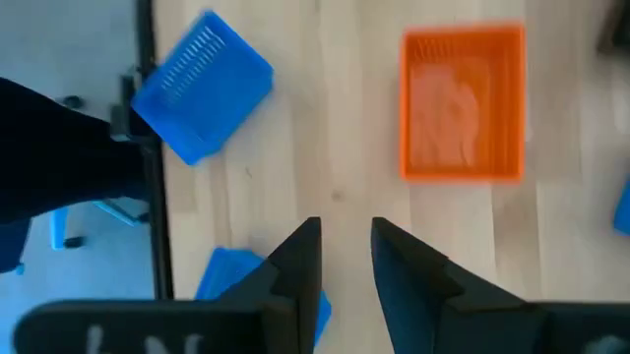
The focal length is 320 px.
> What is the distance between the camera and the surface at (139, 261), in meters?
Roughly 1.327 m.
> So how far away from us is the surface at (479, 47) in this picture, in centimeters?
Roughly 33.5 cm.
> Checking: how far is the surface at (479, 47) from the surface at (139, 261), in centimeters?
Roughly 143.4 cm.
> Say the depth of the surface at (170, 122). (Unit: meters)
Roughly 0.416 m.
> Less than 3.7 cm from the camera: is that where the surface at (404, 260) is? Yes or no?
No.
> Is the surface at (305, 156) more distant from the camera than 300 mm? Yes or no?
Yes.
